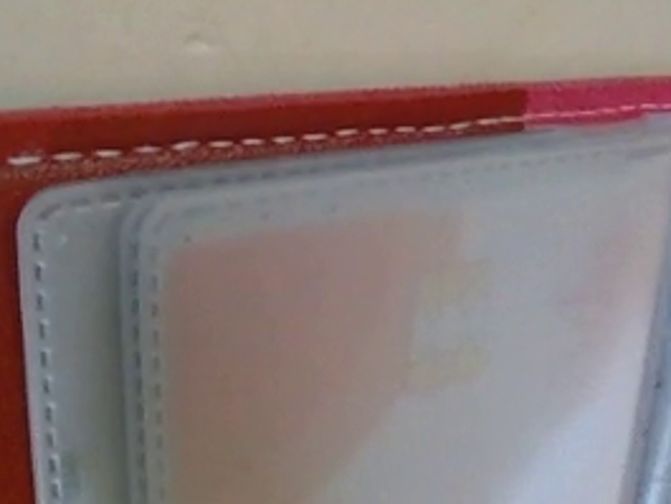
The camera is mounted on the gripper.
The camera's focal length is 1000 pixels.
**The surface at [616, 201] is it farther from camera than the surface at [84, 234]? True or false?**
True.

**Determine the distance from the surface at [616, 201] to the surface at [446, 414].**
Looks like 1.0 inches.

**Depth reading at the surface at [201, 383]?**
The camera is 3.0 inches from the surface at [201, 383].

**what depth is the surface at [277, 441] at**
Looks like 3.2 inches.

**Please tell me whether the surface at [24, 143] or the surface at [545, 84] is farther from the camera.**
The surface at [545, 84] is further away.

**More than 2 inches between the camera and the surface at [446, 414]? True or false?**
True.

